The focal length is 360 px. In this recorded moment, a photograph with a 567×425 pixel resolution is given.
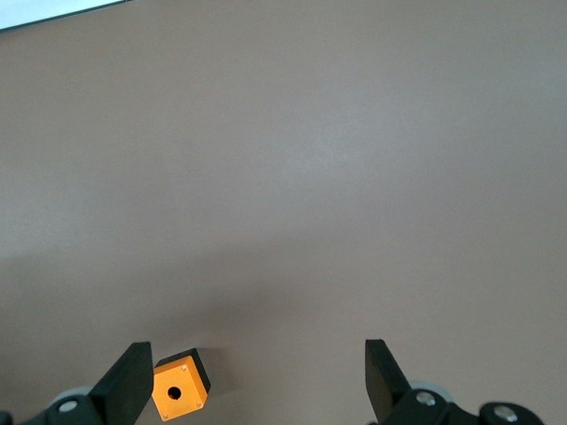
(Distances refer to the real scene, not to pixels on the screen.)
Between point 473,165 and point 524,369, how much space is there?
365 millimetres

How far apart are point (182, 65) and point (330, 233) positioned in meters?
0.371

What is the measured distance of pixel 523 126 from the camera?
0.593 m

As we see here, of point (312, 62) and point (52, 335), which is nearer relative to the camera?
point (312, 62)

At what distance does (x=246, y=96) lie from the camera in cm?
59.9

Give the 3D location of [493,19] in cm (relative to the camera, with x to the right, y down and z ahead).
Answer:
(34.0, -31.4, 58.2)

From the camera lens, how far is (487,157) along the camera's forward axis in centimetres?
59.8

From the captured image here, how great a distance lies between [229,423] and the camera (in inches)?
25.10

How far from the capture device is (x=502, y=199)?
60.2 centimetres

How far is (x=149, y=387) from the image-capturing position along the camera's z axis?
147 millimetres

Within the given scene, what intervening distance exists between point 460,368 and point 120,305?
0.602 m

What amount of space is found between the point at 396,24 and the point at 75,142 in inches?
22.37

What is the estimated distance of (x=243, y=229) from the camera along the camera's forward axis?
614 millimetres

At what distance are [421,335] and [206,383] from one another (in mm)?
378

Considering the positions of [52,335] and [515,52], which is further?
[52,335]

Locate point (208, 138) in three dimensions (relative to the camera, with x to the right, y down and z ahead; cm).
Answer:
(-12.6, -12.3, 60.5)

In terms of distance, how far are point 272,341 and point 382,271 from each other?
224 mm

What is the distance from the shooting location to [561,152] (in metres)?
0.594

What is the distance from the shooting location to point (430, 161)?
60.0cm

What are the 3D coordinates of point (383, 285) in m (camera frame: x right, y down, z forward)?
(0.170, 0.124, 0.616)
